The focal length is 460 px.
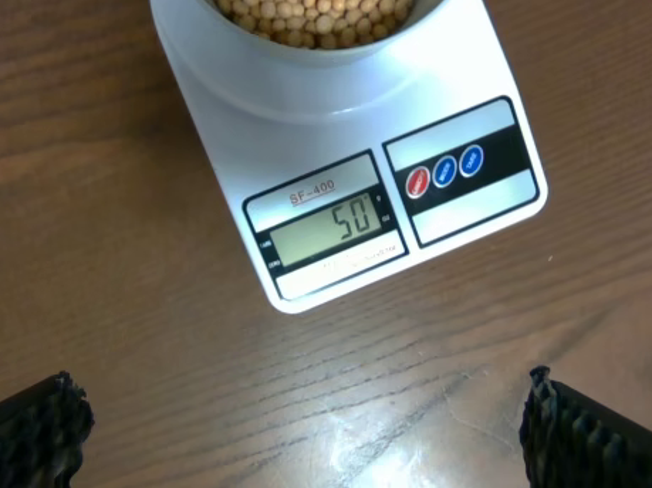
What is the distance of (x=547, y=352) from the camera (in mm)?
252

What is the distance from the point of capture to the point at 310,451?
241 mm

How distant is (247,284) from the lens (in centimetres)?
23.9

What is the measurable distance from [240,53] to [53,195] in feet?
0.404

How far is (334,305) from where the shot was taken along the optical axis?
0.796 ft

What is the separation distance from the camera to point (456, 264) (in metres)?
0.248

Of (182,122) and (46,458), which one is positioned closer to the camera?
(46,458)

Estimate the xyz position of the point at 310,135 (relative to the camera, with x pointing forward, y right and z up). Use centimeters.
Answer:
(21.9, -0.8, 5.2)

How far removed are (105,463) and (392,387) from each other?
154mm

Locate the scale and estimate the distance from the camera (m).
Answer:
(475,88), 0.226 m

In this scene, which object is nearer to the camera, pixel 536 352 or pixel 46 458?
pixel 46 458

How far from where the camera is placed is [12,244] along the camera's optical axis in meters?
0.229

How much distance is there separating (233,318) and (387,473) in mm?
116

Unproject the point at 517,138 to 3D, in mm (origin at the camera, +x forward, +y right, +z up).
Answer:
(231, 94, 52)

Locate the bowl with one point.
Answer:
(318,58)

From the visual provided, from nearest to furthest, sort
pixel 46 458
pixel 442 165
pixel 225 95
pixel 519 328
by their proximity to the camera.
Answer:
pixel 46 458, pixel 225 95, pixel 442 165, pixel 519 328

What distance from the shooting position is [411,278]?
0.246m

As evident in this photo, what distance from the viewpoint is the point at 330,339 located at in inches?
9.54

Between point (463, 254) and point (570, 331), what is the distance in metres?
0.072
